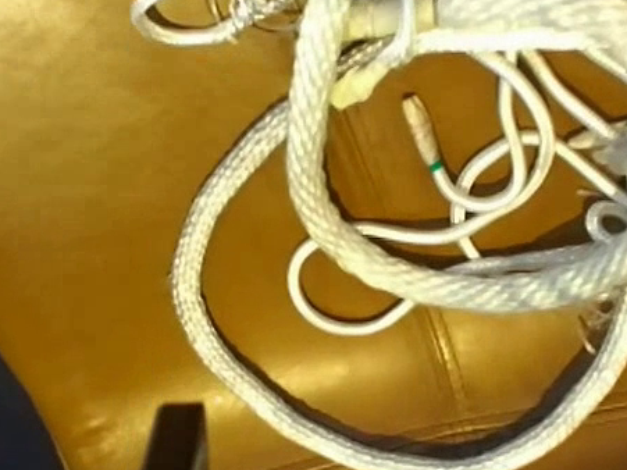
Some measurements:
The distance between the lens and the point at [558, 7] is 40 centimeters.
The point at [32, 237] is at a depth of 49 centimeters.
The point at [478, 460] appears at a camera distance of 50 centimeters.
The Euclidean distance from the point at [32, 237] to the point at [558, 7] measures 26 centimeters.
